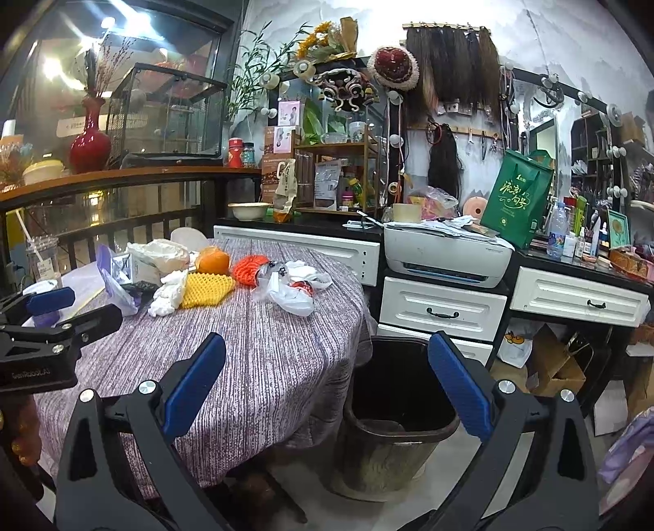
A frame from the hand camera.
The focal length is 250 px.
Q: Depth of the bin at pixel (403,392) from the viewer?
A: 60.0 centimetres
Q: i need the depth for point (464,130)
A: 90.5 centimetres
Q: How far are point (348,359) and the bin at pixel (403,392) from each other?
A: 42.7 centimetres
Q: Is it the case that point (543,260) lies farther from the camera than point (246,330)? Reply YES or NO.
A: YES
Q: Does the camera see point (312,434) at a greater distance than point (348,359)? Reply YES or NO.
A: YES
